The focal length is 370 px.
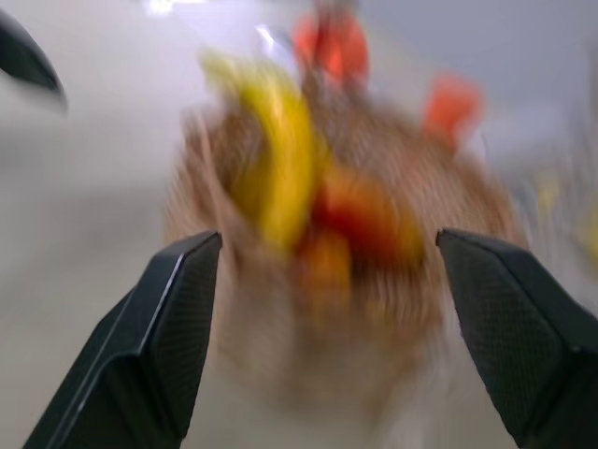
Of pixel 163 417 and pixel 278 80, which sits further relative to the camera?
pixel 278 80

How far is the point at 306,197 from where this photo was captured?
0.226m

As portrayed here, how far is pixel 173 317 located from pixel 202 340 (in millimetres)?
21

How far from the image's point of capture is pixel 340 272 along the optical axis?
219mm

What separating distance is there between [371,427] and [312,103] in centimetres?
21.7

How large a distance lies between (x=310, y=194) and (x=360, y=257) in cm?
5.2

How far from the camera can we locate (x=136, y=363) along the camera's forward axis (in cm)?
5.7

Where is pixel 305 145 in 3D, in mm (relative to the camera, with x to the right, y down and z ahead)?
(7, -47, 224)

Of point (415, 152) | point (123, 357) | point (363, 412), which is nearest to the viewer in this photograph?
point (123, 357)

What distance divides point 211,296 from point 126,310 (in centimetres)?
3.2

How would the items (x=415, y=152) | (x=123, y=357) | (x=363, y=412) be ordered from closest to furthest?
(x=123, y=357)
(x=363, y=412)
(x=415, y=152)

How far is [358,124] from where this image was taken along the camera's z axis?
0.934 ft

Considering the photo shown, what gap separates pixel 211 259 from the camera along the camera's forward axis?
94mm

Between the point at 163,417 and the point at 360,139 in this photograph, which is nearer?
the point at 163,417

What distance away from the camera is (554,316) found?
6.1cm

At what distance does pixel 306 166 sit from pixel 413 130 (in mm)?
95

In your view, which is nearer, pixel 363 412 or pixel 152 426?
pixel 152 426

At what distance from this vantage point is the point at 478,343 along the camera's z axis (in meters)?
0.082

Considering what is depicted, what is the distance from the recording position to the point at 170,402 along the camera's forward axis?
0.210 ft

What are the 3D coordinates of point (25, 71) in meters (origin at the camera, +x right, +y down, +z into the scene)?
(-0.138, -0.078, 0.187)

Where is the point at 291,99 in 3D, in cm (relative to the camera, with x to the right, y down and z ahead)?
(-0.1, -7.6, 22.6)

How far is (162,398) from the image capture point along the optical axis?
62mm
